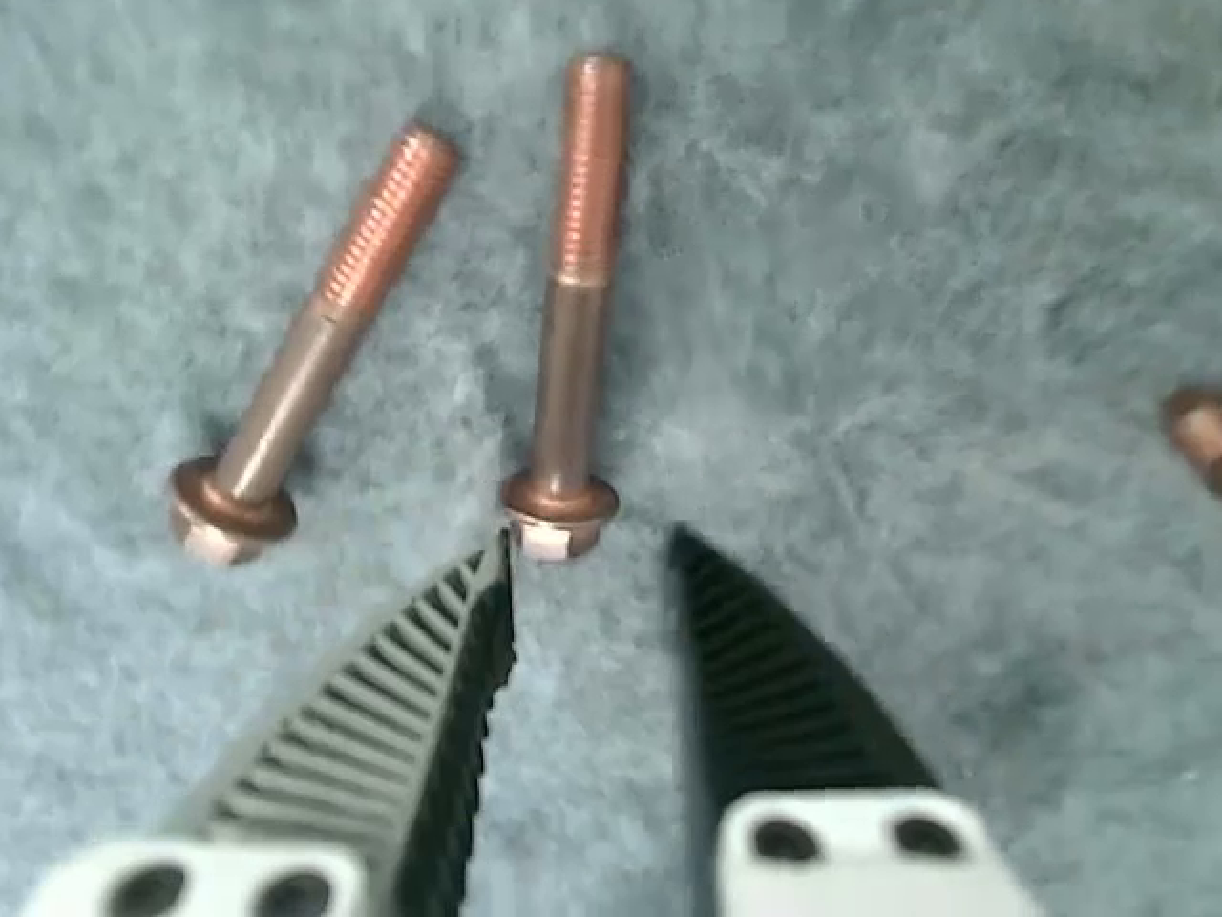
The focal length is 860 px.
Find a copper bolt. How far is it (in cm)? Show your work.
Pixel: (566, 325)
Edges: (558, 561), (571, 64)
Apparent size = √((571 − 558)² + (561 − 64)²) = 497 px
Physical size ≈ 7.2 cm
Distance from the camera = focal length × physical size / apparent size = 860 × 7.2 / 497 = 12.5 cm
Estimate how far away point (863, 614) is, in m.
0.160
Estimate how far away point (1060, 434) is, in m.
0.141
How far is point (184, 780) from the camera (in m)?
0.179
